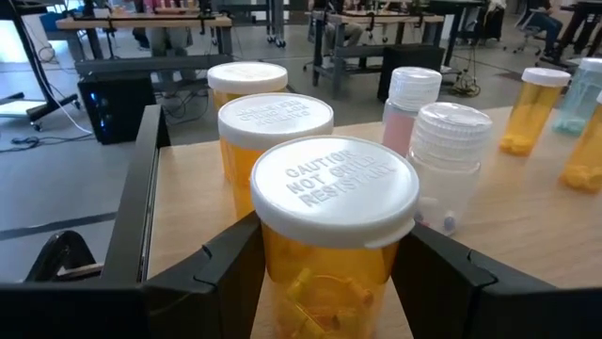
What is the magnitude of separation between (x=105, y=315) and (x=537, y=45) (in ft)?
22.435

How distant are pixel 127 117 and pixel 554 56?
225.16 inches

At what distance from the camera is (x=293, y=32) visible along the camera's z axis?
5156 mm

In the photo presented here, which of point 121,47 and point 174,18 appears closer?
point 174,18

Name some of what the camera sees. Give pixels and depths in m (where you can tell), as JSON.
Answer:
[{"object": "shorter clear ribbed-cap bottle", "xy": [451, 151]}, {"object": "white embossed cap", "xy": [334, 227], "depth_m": 0.070}]

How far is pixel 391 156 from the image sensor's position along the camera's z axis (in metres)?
0.089

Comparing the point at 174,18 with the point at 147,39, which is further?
the point at 147,39

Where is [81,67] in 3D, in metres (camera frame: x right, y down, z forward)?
(-1.853, -0.874, 2.519)

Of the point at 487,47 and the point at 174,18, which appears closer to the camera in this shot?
the point at 174,18

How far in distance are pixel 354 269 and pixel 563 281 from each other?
0.393 feet

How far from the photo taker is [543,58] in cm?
461.2

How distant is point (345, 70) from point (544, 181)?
3.566 meters

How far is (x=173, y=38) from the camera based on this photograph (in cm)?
282.9

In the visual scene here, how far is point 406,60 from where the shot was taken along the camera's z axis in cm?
325.5

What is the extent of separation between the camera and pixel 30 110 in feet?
8.856

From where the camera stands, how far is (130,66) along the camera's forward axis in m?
2.618

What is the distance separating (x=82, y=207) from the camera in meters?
1.766

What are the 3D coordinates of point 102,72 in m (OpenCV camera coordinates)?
(-1.679, -0.830, 2.532)
